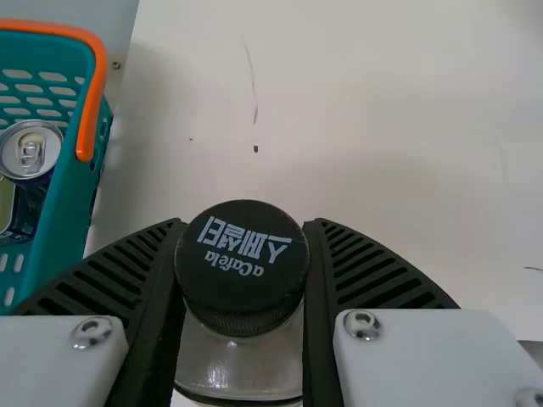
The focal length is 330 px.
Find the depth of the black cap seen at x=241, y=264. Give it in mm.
About 94 mm
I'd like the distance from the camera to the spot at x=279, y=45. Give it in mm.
About 337 mm
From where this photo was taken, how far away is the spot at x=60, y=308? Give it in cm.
About 7.8 cm
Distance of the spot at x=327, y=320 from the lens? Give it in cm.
About 7.7 cm
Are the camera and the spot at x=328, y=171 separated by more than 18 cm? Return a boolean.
True
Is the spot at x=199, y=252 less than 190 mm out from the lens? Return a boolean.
True
